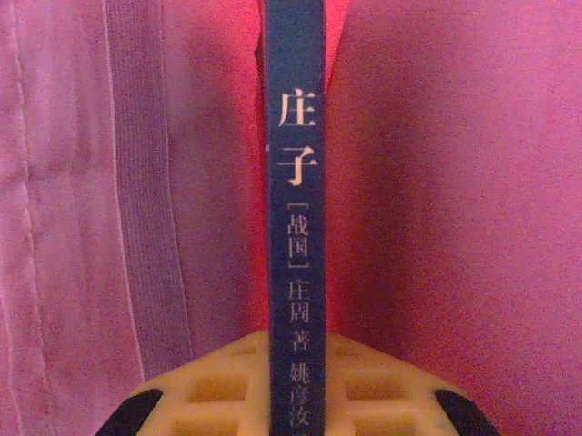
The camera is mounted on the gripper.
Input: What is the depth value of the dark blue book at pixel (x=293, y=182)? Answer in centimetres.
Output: 5.4
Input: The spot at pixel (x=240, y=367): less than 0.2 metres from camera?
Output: yes
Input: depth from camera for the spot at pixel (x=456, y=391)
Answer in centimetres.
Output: 6.3
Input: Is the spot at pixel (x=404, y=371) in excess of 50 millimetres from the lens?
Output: yes
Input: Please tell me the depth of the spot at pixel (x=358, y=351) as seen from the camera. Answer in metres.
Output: 0.078
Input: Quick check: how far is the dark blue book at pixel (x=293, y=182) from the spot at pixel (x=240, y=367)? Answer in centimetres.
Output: 4.1
